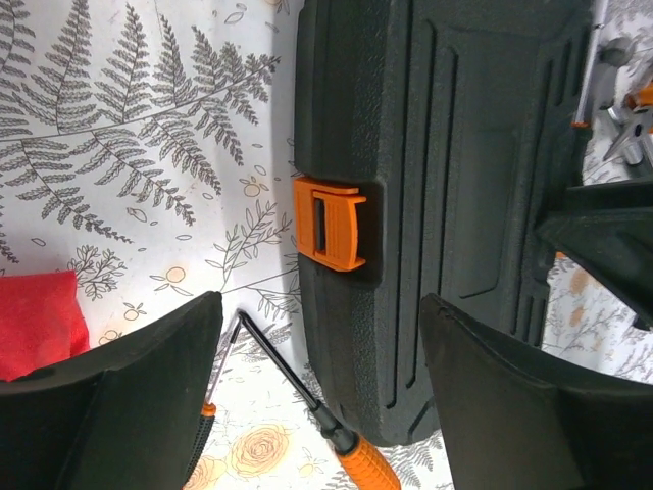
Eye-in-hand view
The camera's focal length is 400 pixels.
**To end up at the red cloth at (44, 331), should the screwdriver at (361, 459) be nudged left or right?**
left

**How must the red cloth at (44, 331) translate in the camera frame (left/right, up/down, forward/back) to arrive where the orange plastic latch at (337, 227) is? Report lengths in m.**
0.114 m to the right, 0.041 m up, 0.012 m forward

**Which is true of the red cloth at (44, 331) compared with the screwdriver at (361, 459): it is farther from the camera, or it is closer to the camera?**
closer

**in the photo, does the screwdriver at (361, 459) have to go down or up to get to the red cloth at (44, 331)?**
up

